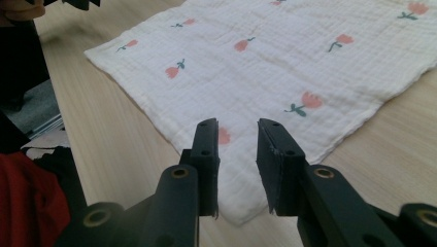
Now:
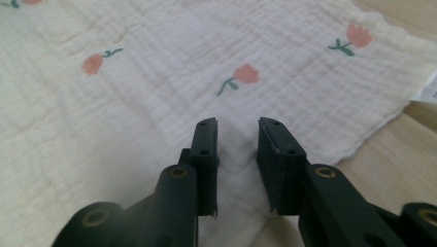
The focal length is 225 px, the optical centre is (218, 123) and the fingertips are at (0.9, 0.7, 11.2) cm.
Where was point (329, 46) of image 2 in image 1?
[398, 17]
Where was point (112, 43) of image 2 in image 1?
[248, 35]
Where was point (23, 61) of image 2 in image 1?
[196, 50]
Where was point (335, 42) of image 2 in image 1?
[401, 14]
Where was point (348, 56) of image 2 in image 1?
[413, 20]
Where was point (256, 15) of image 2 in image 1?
[339, 10]
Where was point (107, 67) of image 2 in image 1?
[251, 46]
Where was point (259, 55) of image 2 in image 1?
[348, 29]
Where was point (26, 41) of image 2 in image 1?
[193, 41]
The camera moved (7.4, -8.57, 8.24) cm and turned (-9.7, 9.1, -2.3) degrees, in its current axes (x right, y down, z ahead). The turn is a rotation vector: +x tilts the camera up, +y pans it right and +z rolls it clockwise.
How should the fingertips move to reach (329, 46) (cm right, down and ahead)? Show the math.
Match in image 1: (398, 17)
Lens distortion: small
With the camera's turn undone = (398, 17) rotated by (9.7, -9.1, 2.3) degrees = (363, -12)
Disparity in y = -12 - 46 = -58 px
Pixels from centre = -12 - 123 = -135 px
Depth = (focal length × move down - pixels from centre × move ahead) / disparity = (225 × (-8.57) - (-135) × 8.24) / (-58) = (-1928.25 - (-1112.4)) / (-58) = -815.85 / (-58) = 14.1 cm
Right of the camera = (x - centre x) × depth / focal length = (329 - 218) × 14.1 / 225 = 7.0 cm
Down from the camera = (y - centre y) × depth / focal length = (46 - 123) × 14.1 / 225 = -4.8 cm
From the fingertips = (right, down, depth) - fingertips = (7.0, -4.8, 14.1) - (0.9, 0.7, 11.2) = (6.1, -5.5, 2.9) cm
Between the fingers? no
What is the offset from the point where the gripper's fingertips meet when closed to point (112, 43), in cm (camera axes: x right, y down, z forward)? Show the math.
Match in image 1: (248, 35)
Lens distortion: small
With the camera's turn undone = (248, 35) rotated by (9.7, -9.1, 2.3) degrees = (218, -11)
Disparity in x = 218 - 112 = 106 px
Pixels from centre = 218 - 218 = 0 px
Depth = (focal length × move right - pixels from centre × move ahead) / disparity = (225 × 7.4 - 0 × 8.24) / 106 = (1665 - 0) / 106 = 1665 / 106 = 15.7 cm
Right of the camera = (x - centre x) × depth / focal length = (112 - 218) × 15.7 / 225 = -7.4 cm
Down from the camera = (y - centre y) × depth / focal length = (43 - 123) × 15.7 / 225 = -5.6 cm
From the fingertips = (right, down, depth) - fingertips = (-7.4, -5.6, 15.7) - (0.9, 0.7, 11.2) = (-8.3, -6.3, 4.5) cm
Between the fingers? no
